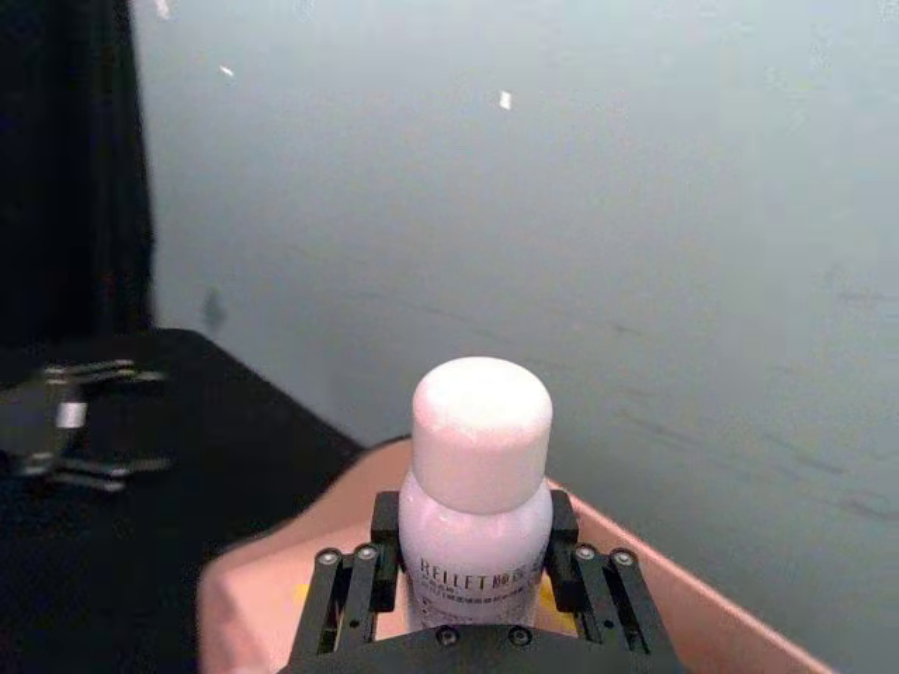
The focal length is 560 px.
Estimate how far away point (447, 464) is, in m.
0.124
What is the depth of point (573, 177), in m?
0.387
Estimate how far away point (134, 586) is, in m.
0.395
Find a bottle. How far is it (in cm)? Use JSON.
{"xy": [475, 504], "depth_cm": 12.7}
